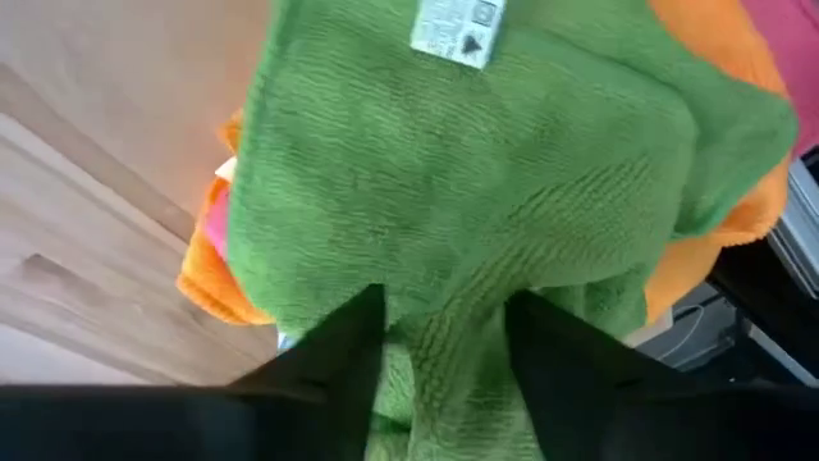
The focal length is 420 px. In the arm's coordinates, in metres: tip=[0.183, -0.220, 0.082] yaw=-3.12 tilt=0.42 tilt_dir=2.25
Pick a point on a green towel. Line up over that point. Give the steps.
Green towel: at (451, 181)
Where the gripper would land: (450, 306)
Error right in the picture ≈ 0.007 m
Error up in the picture ≈ 0.023 m
Picture right, in the arm's axes = (cos(yaw), sin(yaw)) = (cos(-3.12), sin(-3.12)) = (-1.000, -0.022)
Picture up, in the arm's axes = (-sin(yaw), cos(yaw)) = (0.022, -1.000)
Move = error right × picture right + error up × picture up = 0.007 × (-1.000, -0.022) + 0.023 × (0.022, -1.000) = (-0.006, -0.023) m
New position = tip + move = (0.183, -0.220) + (-0.006, -0.023) = (0.177, -0.243) m
Length of the move = √((-0.006)² + (-0.023)²) = 0.024 m
Already lined up (within 0.02 m)? 0.024 ≥ 0.02, so no
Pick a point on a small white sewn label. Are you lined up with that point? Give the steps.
Small white sewn label: at (456, 27)
Where the gripper would land: (450, 306)
Error right in the picture ≈ 0.014 m
Error up in the picture ≈ 0.057 m
Picture right, in the arm's axes = (cos(yaw), sin(yaw)) = (cos(-3.12), sin(-3.12)) = (-1.000, -0.022)
Picture up, in the arm's axes = (-sin(yaw), cos(yaw)) = (0.022, -1.000)
Move = error right × picture right + error up × picture up = 0.014 × (-1.000, -0.022) + 0.057 × (0.022, -1.000) = (-0.013, -0.057) m
New position = tip + move = (0.183, -0.220) + (-0.013, -0.057) = (0.170, -0.277) m
Length of the move = √((-0.013)² + (-0.057)²) = 0.058 m
Lined up (within 0.02 m)? 0.058 ≥ 0.02, so no
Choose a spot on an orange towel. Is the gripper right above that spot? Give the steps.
Orange towel: at (709, 24)
Where the gripper would land: (450, 306)
Error right in the picture ≈ 0.101 m
Error up in the picture ≈ 0.053 m
Picture right, in the arm's axes = (cos(yaw), sin(yaw)) = (cos(-3.12), sin(-3.12)) = (-1.000, -0.022)
Picture up, in the arm's axes = (-sin(yaw), cos(yaw)) = (0.022, -1.000)
Move = error right × picture right + error up × picture up = 0.101 × (-1.000, -0.022) + 0.053 × (0.022, -1.000) = (-0.100, -0.055) m
New position = tip + move = (0.183, -0.220) + (-0.100, -0.055) = (0.083, -0.275) m
Length of the move = √((-0.100)² + (-0.055)²) = 0.114 m
Lined up (within 0.02 m)? 0.114 ≥ 0.02, so no
